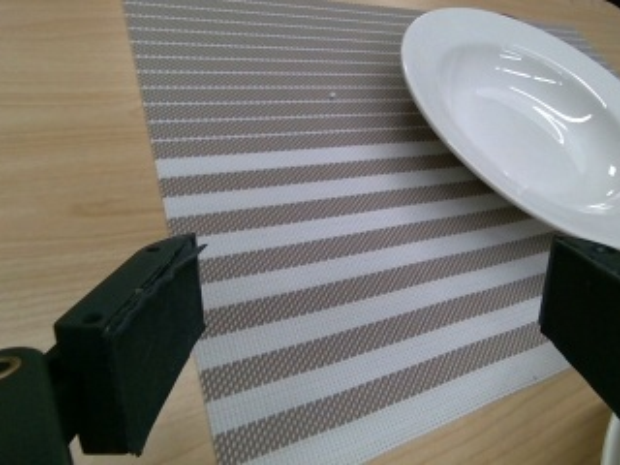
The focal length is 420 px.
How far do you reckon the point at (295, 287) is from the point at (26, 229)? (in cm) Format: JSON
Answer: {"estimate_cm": 10.7}
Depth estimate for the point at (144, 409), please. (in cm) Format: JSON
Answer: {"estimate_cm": 7.1}
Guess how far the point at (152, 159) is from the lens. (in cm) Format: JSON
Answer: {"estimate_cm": 20.1}
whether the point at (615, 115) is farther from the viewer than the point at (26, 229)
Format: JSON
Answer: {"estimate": true}
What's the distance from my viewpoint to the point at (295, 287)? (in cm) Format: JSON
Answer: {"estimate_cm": 18.3}
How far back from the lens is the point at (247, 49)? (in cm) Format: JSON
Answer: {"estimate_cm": 26.5}
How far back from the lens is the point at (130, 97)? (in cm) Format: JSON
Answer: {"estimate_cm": 21.8}
